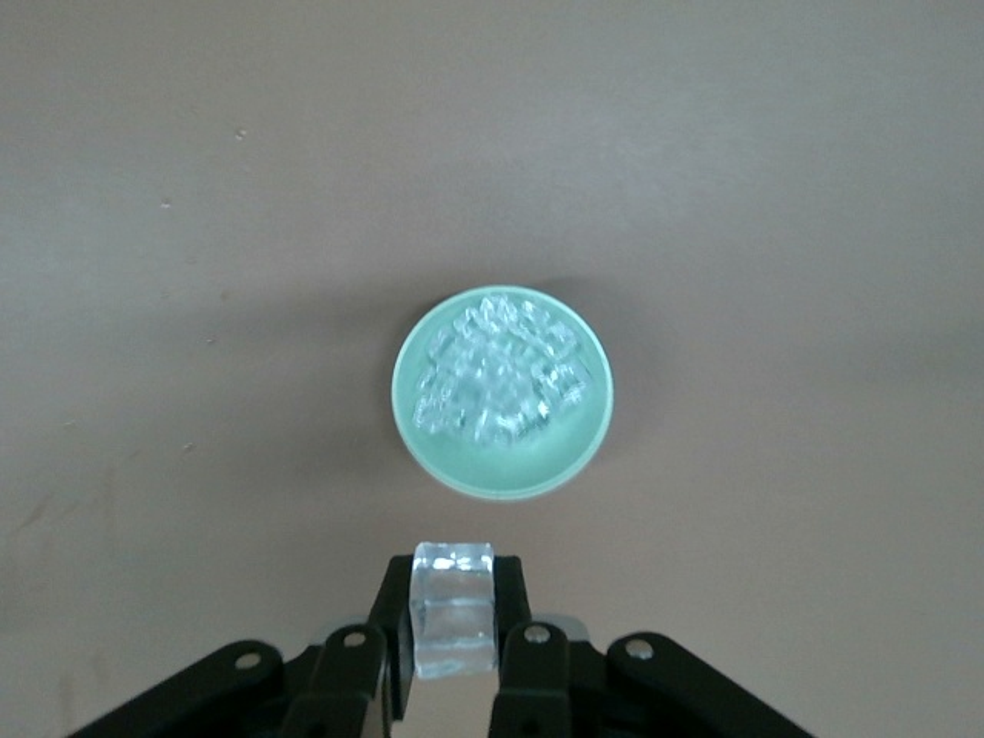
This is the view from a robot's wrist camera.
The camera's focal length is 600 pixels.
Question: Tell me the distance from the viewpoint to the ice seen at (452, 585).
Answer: 142 mm

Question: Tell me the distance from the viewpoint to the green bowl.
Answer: 391 mm

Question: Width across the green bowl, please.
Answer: 134 mm

